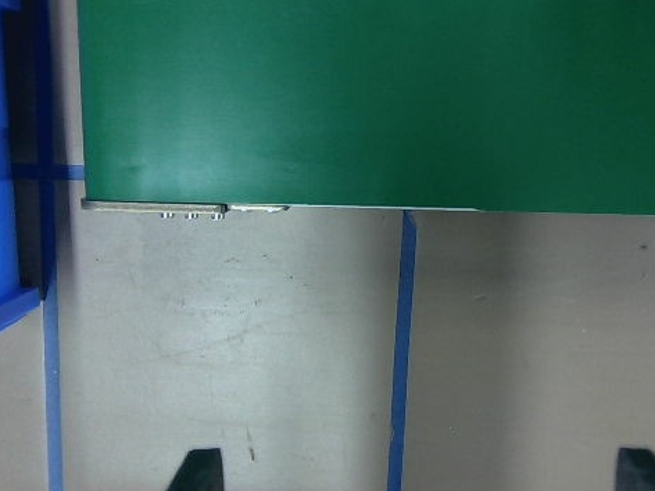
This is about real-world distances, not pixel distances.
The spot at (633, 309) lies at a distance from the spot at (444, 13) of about 24 cm.
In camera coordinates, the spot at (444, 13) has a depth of 34 cm.
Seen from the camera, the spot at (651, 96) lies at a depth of 34 cm.
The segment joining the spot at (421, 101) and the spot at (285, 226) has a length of 13 cm.
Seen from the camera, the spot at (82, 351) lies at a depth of 46 cm.
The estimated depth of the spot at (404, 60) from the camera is 34 cm.
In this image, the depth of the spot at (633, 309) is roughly 43 cm.
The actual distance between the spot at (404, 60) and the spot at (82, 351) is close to 29 cm.
